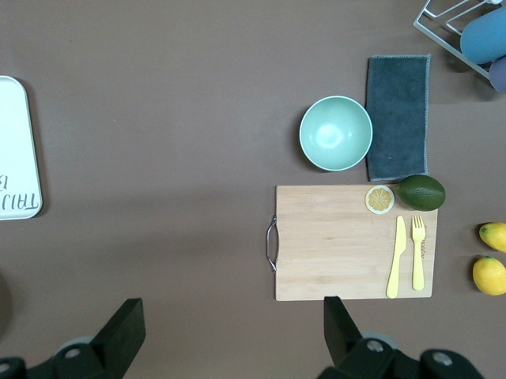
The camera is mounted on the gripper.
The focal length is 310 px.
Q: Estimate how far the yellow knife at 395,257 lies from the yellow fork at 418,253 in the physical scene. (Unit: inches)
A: Somewhere around 2in.
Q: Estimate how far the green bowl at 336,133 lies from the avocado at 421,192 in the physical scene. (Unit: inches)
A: Somewhere around 7in.
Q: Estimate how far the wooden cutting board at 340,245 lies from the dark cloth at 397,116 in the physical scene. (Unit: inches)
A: Somewhere around 11in.
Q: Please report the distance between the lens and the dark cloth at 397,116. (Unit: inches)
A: It's about 23in away.
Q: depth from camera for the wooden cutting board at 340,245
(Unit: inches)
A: Roughly 24in from the viewpoint.
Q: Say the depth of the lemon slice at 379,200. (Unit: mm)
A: Around 606mm.
